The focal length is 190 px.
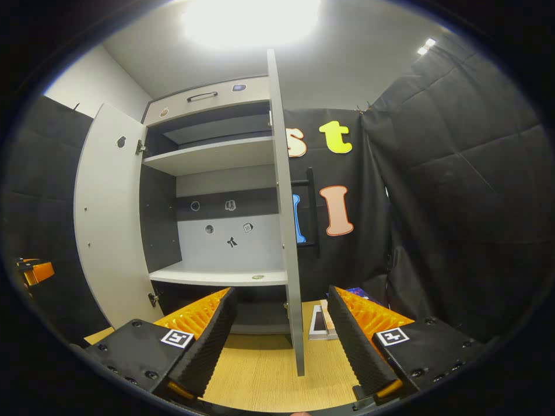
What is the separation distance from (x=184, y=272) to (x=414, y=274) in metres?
1.10

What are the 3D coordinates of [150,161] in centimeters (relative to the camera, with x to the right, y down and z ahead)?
(-41.8, -17.7, 49.9)

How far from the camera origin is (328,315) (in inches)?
25.04

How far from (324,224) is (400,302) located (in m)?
0.73

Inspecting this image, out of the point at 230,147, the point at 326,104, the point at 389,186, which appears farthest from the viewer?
the point at 326,104

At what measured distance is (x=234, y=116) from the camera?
1.916 feet

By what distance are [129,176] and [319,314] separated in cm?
95.3

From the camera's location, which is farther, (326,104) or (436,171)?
(326,104)

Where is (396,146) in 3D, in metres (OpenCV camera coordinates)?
(0.617, -0.368, 0.788)

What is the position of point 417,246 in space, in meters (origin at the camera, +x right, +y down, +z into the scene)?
(0.721, 0.224, 0.757)

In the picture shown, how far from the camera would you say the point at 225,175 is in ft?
2.47

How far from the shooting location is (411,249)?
813 millimetres

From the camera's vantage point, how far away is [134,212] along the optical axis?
0.47 meters

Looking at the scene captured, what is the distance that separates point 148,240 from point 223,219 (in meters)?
0.32

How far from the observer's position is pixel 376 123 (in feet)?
3.05

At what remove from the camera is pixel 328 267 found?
1.02m

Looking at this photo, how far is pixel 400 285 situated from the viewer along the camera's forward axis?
829 millimetres

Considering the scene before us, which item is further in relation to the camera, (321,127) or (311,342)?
(321,127)

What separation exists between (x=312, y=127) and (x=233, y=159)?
29.46 inches

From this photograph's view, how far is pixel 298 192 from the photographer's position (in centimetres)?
105.0

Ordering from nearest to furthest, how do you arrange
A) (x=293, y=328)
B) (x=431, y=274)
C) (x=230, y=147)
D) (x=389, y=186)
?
1. (x=293, y=328)
2. (x=230, y=147)
3. (x=431, y=274)
4. (x=389, y=186)

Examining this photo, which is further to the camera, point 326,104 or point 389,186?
point 326,104

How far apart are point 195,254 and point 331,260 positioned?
0.74 meters
